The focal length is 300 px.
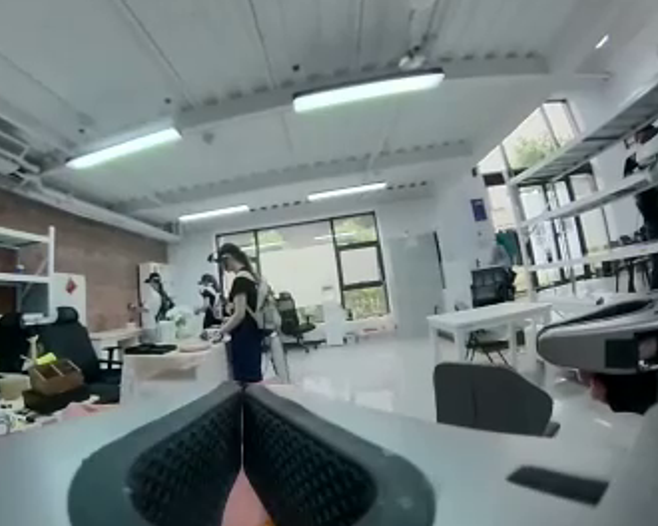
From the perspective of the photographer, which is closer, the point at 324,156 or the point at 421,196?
the point at 324,156

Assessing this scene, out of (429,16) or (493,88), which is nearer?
(429,16)

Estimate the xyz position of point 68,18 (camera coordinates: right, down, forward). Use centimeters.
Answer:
(-144.0, -148.3, 99.5)

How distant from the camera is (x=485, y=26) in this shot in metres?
1.991

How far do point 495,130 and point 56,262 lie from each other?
20.114 feet

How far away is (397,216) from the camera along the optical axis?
18.523 feet

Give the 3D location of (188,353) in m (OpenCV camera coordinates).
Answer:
(-0.857, 0.598, 1.731)

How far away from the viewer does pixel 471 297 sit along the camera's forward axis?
5.697 m

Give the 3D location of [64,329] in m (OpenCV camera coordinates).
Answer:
(-2.168, 0.640, 1.888)

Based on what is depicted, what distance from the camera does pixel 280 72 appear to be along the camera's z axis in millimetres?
2158

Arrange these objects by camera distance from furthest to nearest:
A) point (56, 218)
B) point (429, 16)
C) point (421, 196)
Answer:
point (421, 196), point (56, 218), point (429, 16)

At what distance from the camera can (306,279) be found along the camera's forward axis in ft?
17.825

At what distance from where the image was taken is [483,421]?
1.017 meters

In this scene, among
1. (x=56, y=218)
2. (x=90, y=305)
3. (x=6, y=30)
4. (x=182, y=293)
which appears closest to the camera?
(x=6, y=30)

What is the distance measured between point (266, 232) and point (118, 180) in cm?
275.9

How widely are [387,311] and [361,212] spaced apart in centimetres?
182.1

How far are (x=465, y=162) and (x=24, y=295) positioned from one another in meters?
6.163

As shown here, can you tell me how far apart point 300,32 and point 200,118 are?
1134 mm

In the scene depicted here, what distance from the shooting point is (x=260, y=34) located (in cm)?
170.9

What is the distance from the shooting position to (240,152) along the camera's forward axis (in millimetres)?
3404

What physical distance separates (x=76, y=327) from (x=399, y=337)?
492.8cm

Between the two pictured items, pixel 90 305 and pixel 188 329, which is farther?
pixel 90 305

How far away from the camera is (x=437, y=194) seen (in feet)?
18.797
